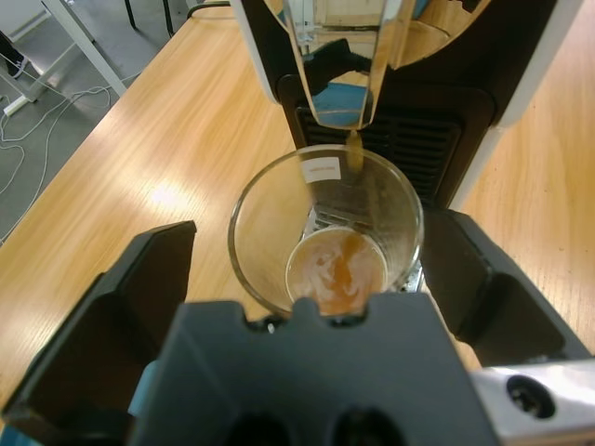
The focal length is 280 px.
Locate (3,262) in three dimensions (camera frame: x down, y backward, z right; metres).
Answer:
(0.022, -0.274, -0.309)

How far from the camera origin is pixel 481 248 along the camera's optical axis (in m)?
0.078

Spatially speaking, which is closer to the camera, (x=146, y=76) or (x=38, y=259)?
(x=38, y=259)

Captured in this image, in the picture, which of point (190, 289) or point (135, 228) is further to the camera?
point (135, 228)

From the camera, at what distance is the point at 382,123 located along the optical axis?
0.116m

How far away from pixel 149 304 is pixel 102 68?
169.1 cm

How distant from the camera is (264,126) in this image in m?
0.284

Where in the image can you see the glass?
(325,228)

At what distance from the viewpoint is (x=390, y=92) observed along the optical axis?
0.102 metres

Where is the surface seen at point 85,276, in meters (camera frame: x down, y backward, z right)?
(0.032, -0.246, -0.196)

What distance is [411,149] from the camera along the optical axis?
0.123 metres

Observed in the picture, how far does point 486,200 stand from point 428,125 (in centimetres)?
13.0

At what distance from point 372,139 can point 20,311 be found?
0.330m

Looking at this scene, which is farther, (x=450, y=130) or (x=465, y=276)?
(x=450, y=130)

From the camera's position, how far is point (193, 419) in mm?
40

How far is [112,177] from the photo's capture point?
296 millimetres

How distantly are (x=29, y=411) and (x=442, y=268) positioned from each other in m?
0.109

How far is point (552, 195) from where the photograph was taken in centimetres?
19.7
